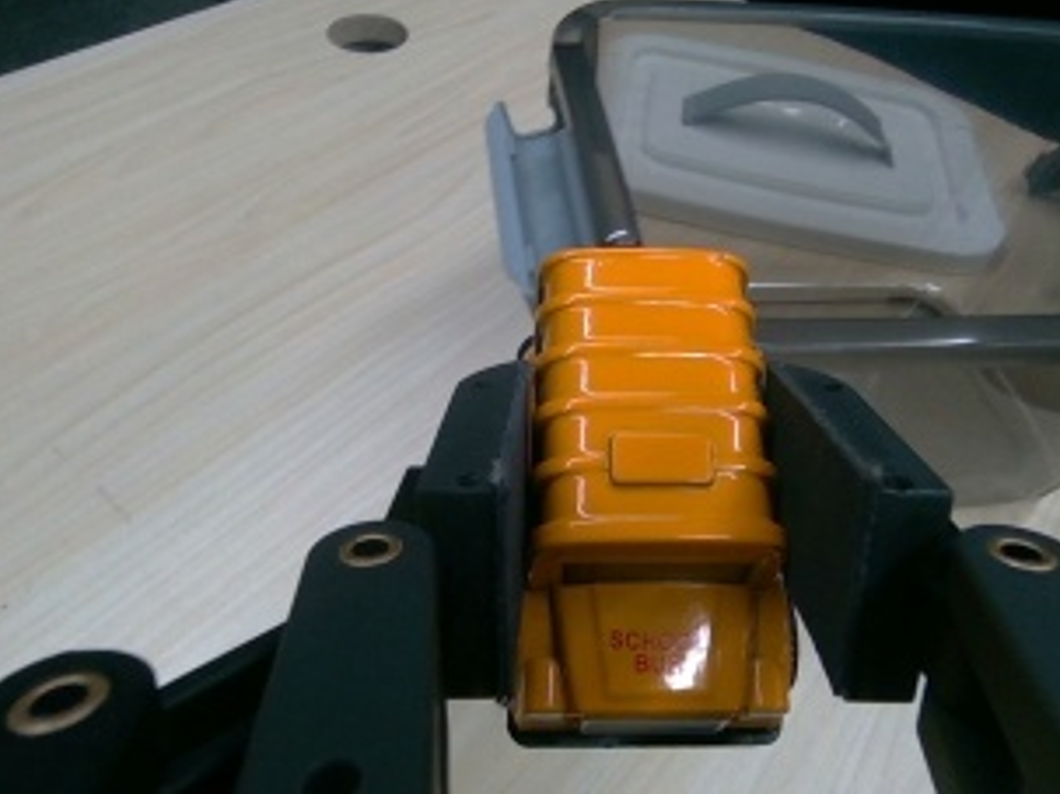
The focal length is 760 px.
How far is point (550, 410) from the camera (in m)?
0.10
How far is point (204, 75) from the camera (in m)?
0.43
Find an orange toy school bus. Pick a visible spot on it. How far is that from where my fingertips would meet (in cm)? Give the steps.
Where the fingertips would meet: pixel (645, 425), depth ~ 11.4 cm
Orange toy school bus: pixel (648, 463), depth ~ 9.2 cm
Forward = object depth - fingertip depth = 9.2 - 11.4 = -2.2 cm
Right of the fingertips ~ -0.1 cm
Down from the fingertips ~ 0.3 cm
Straight-line distance = sqrt(forward**2 + right**2 + down**2) = sqrt((-2.2)**2 + (-0.1)**2 + 0.3**2) = 2.2 cm
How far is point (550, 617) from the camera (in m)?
0.09
